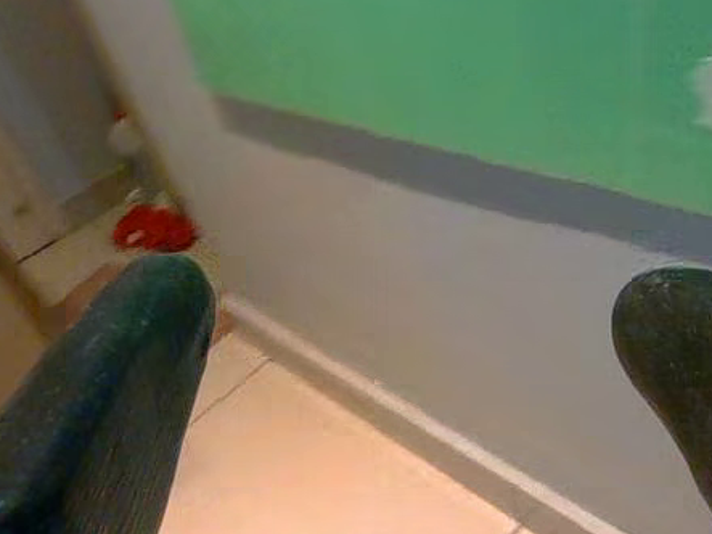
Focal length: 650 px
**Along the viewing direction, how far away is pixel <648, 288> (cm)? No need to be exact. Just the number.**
9

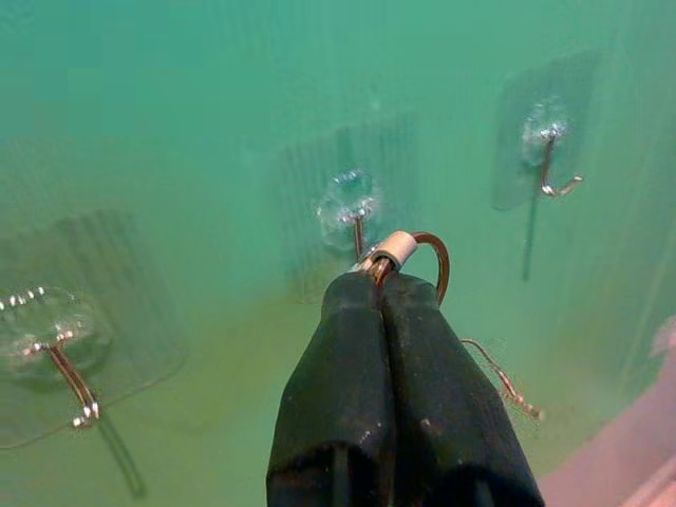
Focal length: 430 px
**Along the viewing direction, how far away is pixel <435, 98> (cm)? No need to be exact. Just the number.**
12

